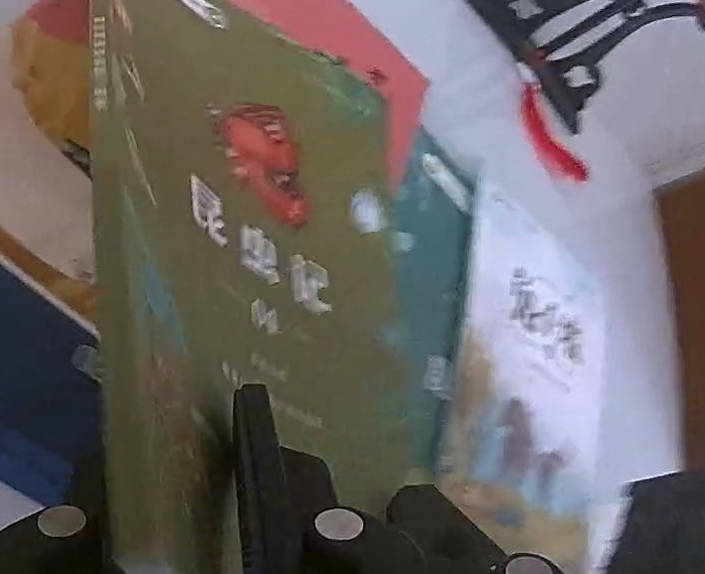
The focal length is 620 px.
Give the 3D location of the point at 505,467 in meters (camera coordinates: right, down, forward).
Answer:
(0.080, 0.090, 0.299)

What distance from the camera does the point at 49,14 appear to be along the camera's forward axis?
0.569ft

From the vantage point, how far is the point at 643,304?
1.798 ft

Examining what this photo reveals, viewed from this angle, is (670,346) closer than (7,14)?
No

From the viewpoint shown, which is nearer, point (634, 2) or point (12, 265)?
point (12, 265)

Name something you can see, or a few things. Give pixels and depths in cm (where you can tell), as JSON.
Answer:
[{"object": "black stand", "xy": [561, 69], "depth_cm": 48.6}, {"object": "olive-green book", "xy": [256, 218]}]

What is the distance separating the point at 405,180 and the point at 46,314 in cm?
18.9

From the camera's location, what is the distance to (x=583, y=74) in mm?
488

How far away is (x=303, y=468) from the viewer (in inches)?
3.87

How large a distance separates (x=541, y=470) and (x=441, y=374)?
99 mm

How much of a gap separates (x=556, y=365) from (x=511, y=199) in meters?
0.102

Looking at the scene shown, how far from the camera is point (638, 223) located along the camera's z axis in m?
0.604

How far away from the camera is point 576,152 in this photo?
1.687 feet

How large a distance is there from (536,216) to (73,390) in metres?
0.335

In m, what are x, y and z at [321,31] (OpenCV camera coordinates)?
(-0.011, -0.120, 0.277)

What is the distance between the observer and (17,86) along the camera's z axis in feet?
0.526

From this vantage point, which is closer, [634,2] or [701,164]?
[634,2]

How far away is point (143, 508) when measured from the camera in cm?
7.8
